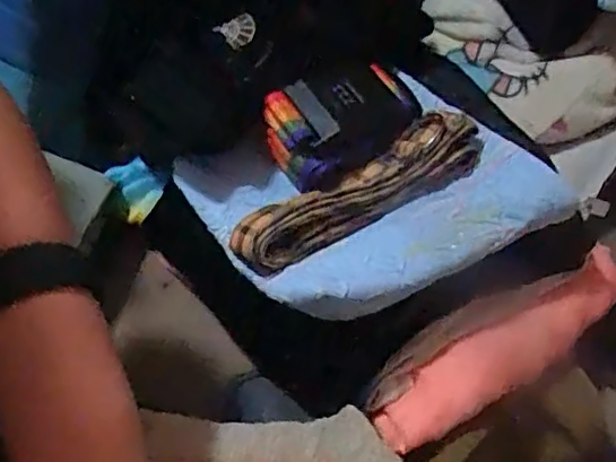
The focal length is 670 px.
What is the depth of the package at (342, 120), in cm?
48.4
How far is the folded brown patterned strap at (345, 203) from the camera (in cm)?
44.5
